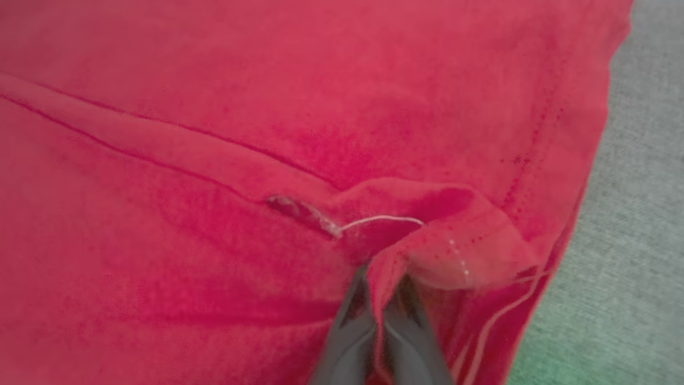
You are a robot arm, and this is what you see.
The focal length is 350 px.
the spot at pixel (x=455, y=161) z-depth ... 10.8 cm
the spot at pixel (x=170, y=138) z-depth ... 12.2 cm
the spot at pixel (x=62, y=181) z-depth ... 12.4 cm
the spot at pixel (x=153, y=59) z-depth ... 14.1 cm
the spot at pixel (x=595, y=184) z-depth ... 10.7 cm
the spot at pixel (x=282, y=235) z-depth ... 10.6 cm
depth reading for the spot at pixel (x=422, y=54) ... 12.5 cm
the spot at pixel (x=282, y=235) ↔ the spot at pixel (x=422, y=54) distance ... 8.0 cm
